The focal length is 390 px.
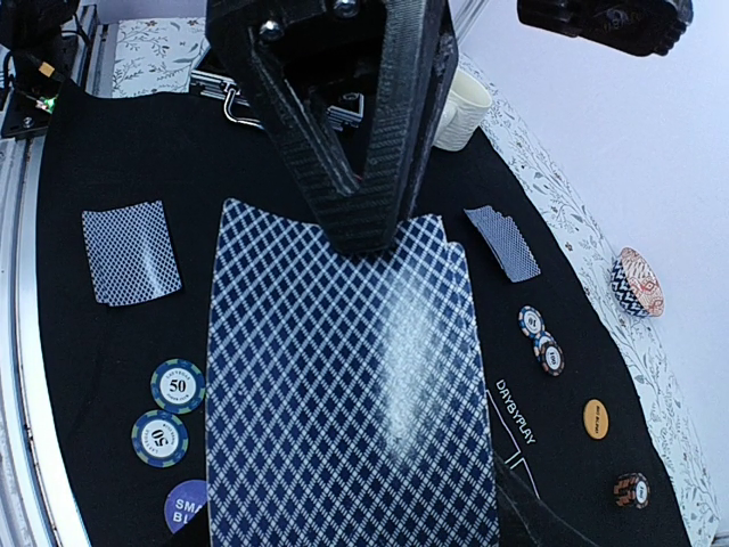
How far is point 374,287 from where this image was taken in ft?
0.290

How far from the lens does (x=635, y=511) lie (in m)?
0.334

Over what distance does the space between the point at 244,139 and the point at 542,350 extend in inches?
15.35

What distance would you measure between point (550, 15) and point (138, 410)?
304 millimetres

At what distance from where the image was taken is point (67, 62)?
0.314 metres

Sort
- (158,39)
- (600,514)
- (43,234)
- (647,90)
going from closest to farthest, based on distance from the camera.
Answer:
(43,234)
(600,514)
(158,39)
(647,90)

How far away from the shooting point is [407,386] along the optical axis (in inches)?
3.07

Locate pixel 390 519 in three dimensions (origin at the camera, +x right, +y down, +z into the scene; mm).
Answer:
(5, 47, 63)

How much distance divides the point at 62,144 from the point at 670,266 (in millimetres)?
826

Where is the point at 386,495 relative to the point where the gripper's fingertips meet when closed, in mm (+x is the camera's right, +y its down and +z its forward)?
(3, -10, -28)

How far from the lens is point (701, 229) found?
0.446 m

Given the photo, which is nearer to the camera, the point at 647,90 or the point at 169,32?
the point at 169,32

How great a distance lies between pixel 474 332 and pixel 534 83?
74.5 cm

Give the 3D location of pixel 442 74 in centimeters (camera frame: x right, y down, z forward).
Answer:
(2.3, -5.9, 10.5)

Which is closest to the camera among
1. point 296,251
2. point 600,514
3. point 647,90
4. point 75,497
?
point 296,251

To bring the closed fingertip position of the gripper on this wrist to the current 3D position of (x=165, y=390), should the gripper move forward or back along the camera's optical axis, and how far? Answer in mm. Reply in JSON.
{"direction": "forward", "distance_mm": 141}

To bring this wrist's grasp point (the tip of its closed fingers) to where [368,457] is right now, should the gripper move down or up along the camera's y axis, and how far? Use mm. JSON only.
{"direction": "up", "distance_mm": 17}

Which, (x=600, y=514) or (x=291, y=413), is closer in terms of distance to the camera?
(x=291, y=413)

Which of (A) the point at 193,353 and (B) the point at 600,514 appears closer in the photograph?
(A) the point at 193,353

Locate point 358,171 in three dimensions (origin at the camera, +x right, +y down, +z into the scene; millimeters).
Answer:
(-9, -108, 412)

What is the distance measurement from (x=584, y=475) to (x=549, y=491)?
62mm

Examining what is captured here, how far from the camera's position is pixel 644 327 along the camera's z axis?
1.716 feet

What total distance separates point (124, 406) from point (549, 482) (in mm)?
377

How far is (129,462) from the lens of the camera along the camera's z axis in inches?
7.89

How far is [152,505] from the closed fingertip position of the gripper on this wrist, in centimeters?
19.8

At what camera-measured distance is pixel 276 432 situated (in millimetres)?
65

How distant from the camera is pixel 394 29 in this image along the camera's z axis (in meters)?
0.080
